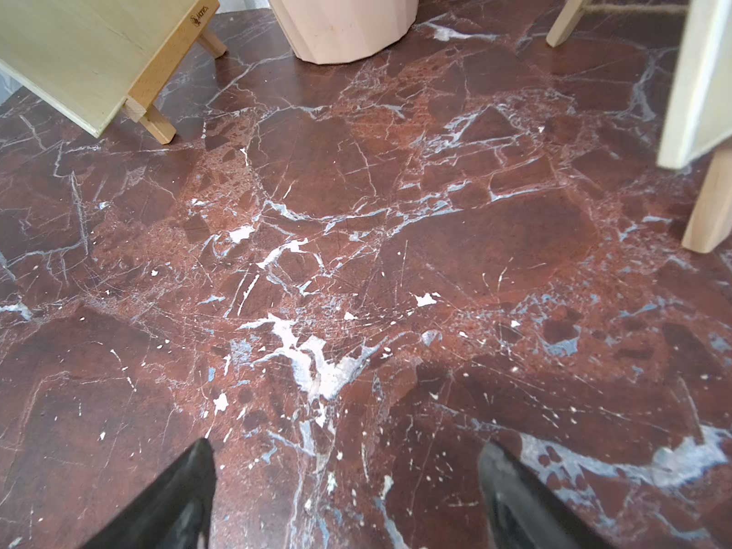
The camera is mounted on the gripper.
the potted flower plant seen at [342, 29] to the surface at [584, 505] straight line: 0.380 m
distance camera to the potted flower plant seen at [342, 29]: 0.305 m
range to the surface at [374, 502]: 0.153 m
